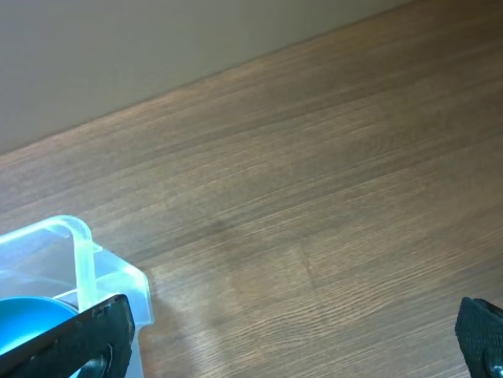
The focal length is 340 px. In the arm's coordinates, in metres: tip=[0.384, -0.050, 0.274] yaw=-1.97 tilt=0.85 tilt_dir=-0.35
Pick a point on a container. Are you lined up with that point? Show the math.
Container: at (41, 261)
Where the gripper would land if lowered vertically: (317, 333)
Offset right in the picture: about -0.255 m
Offset up in the picture: about 0.056 m
Picture right, in the arm's axes = (cos(yaw), sin(yaw)) = (cos(-1.97), sin(-1.97)) = (-0.389, -0.921)
Picture up, in the arm's axes = (-sin(yaw), cos(yaw)) = (0.921, -0.389)
Move = offset right * picture right + offset up * picture up = -0.255 * (-0.389, -0.921) + 0.056 * (0.921, -0.389) = (0.151, 0.213) m
Goal = tip + move = (0.384, -0.050) + (0.151, 0.213) = (0.535, 0.163) m
Length of the move = sqrt(0.151^2 + 0.213^2) = 0.261 m
Lined up (within 0.02 m)? 0.261 >= 0.02, so no
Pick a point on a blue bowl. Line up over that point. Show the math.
Blue bowl: at (11, 319)
Where the gripper would land if lowered vertically: (317, 333)
Offset right in the picture: about -0.300 m
Offset up in the picture: about 0.008 m
Picture right, in the arm's axes = (cos(yaw), sin(yaw)) = (cos(-1.97), sin(-1.97)) = (-0.389, -0.921)
Picture up, in the arm's axes = (-sin(yaw), cos(yaw)) = (0.921, -0.389)
Move = offset right * picture right + offset up * picture up = -0.300 * (-0.389, -0.921) + 0.008 * (0.921, -0.389) = (0.124, 0.273) m
Goal = tip + move = (0.384, -0.050) + (0.124, 0.273) = (0.508, 0.223) m
Length of the move = sqrt(0.124^2 + 0.273^2) = 0.300 m
Already lined up (within 0.02 m)? 0.300 >= 0.02, so no
